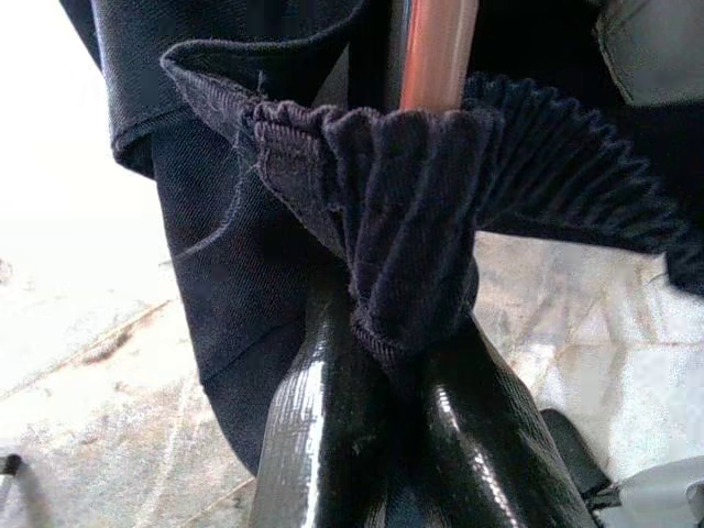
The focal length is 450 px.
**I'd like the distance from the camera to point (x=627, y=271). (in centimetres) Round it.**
It's 70cm away.

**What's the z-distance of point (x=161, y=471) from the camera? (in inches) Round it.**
Looks like 24in.

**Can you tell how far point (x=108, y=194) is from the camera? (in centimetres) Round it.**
Estimated at 77cm.

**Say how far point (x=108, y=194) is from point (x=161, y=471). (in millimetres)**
approx 467mm

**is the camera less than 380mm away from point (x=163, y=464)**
nope

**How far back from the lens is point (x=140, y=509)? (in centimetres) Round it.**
Around 61cm.

